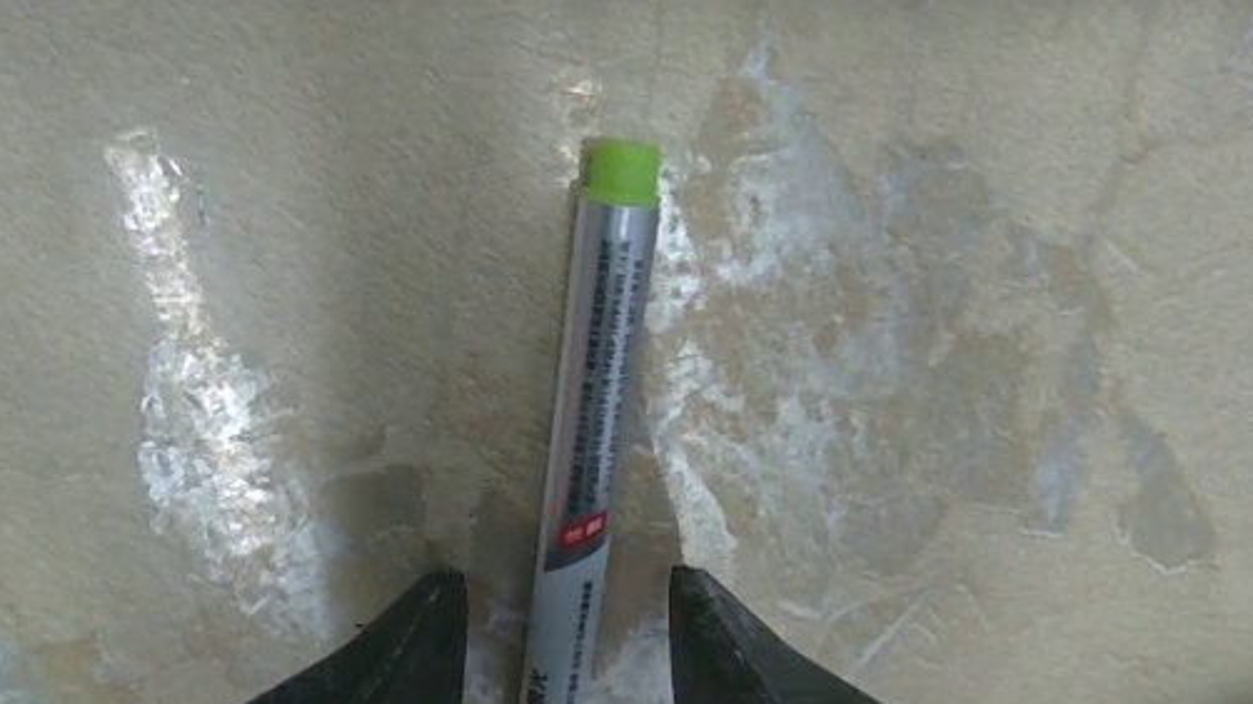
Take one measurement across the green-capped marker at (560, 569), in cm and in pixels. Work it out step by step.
Real span ~ 1.0 cm
Opposite edges: (535, 566), (605, 575)
Apparent span = sqrt((605 - 535)**2 + (575 - 566)**2) = 71 px
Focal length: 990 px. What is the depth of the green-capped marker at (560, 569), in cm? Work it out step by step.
Depth = focal length * real span / apparent span = 990 * 1.0 / 71 = 13.9 cm
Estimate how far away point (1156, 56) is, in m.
0.14
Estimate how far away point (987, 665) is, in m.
0.17
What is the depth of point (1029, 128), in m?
0.14
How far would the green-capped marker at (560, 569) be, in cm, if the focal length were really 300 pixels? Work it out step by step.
Depth = focal length * real span / apparent span = 300 * 1.0 / 71 = 4.2 cm
